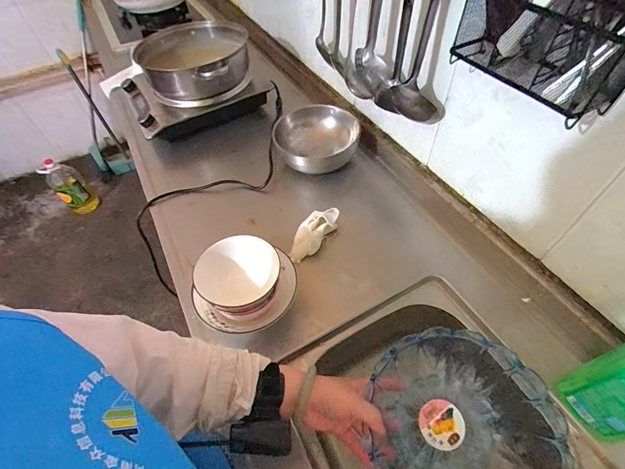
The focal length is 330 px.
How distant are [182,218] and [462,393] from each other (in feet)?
2.258

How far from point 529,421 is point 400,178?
0.515 metres

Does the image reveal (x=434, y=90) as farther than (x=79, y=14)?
No

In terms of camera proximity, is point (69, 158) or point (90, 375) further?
point (69, 158)

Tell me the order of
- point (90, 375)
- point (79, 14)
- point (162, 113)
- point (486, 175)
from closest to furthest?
point (90, 375)
point (486, 175)
point (162, 113)
point (79, 14)

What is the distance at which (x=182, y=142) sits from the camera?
93.9 centimetres

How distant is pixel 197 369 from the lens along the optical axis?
0.367 meters

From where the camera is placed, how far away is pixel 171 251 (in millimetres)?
823

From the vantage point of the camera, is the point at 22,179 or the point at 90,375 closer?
the point at 90,375

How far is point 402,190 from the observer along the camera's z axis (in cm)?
76.0

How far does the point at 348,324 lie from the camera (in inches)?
23.79

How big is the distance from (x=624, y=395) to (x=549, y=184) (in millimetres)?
294

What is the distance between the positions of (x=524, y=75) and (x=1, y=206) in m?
2.424

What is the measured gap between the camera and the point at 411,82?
23.49 inches

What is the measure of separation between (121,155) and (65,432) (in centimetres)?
214.7

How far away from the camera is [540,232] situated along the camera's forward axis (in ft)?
1.822

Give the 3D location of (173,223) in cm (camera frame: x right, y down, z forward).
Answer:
(-34.4, -2.6, 81.0)

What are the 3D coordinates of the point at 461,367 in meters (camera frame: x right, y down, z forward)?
(0.223, 0.200, 0.493)

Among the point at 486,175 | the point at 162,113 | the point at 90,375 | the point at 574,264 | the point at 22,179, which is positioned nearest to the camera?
the point at 90,375

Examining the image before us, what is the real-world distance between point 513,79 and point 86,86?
6.858 ft

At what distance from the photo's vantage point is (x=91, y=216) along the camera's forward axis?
1815 mm

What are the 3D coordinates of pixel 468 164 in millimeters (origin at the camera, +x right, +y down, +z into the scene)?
(299, -134, 632)

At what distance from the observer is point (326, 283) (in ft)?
2.118
